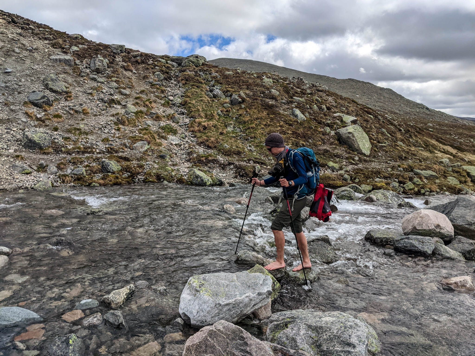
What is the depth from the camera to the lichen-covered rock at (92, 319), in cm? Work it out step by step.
Opposite edges: (82, 324), (102, 317)
True size across the line of sight: about 37.9 cm
Size in pixels = sqrt((102 - 82)^2 + (324 - 317)^2) = 21 px
Focal length: about 260 px
Distance from the camera = focal length * true size / size in pixels = 260 * 37.9 / 21 = 469.2 cm
